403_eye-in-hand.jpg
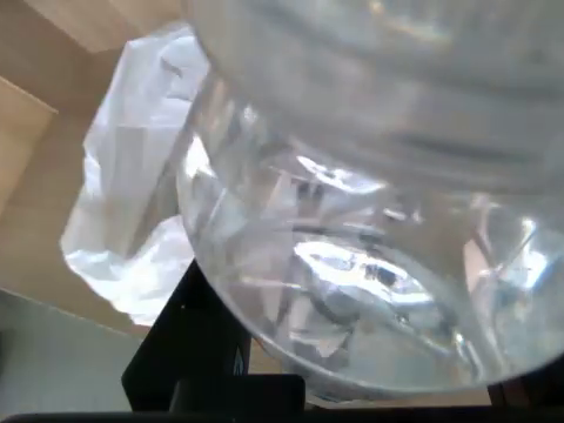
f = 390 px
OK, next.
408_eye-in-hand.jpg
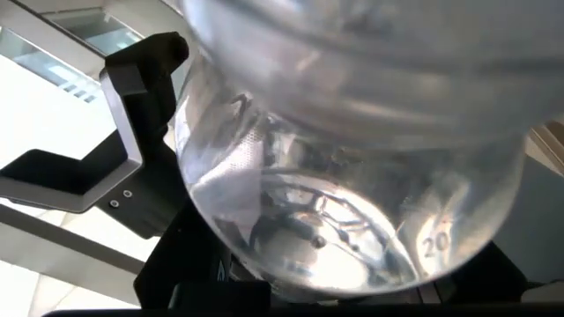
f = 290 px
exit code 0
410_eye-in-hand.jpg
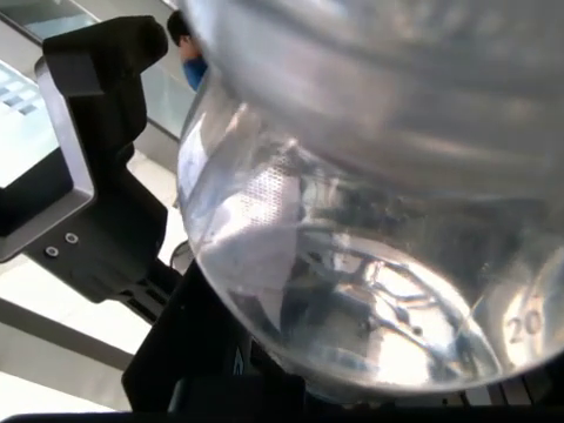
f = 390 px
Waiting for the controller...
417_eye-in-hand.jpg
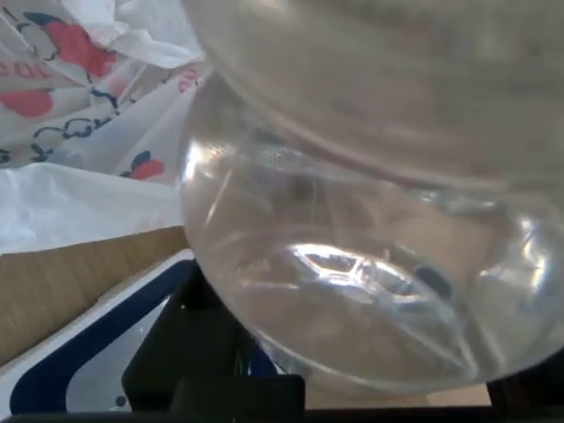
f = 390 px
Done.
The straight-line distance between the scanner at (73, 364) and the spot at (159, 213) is 6.1 centimeters.
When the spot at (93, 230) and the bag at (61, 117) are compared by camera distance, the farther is the bag at (61, 117).
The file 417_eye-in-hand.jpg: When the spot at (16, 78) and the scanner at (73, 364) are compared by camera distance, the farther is the spot at (16, 78).
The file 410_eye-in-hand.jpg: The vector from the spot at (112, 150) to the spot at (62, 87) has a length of 4.5 centimeters.
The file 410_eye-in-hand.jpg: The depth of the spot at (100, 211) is 23.4 centimeters.
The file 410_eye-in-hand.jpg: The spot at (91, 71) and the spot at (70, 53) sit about 1.0 centimeters from each other.
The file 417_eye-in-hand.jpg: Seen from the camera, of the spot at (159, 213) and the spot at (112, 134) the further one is the spot at (112, 134).
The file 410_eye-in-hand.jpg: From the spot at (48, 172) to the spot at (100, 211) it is 3.7 centimeters.
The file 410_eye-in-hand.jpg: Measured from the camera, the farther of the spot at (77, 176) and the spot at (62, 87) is the spot at (77, 176).
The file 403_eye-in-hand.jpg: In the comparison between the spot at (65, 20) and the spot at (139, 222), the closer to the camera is the spot at (139, 222).
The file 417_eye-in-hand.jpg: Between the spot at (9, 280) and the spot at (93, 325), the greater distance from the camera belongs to the spot at (9, 280).
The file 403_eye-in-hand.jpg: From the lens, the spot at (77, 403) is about 142.3 centimeters away.
